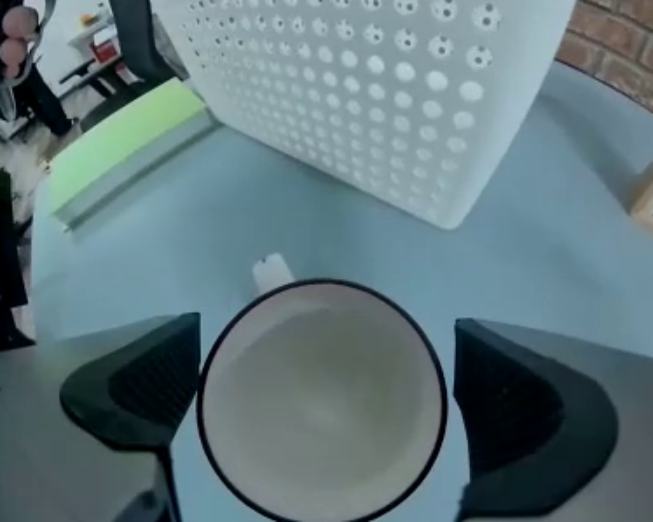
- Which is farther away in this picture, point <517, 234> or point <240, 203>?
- point <240, 203>
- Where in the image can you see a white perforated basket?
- <371, 6>
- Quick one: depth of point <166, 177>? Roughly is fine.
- 25 centimetres
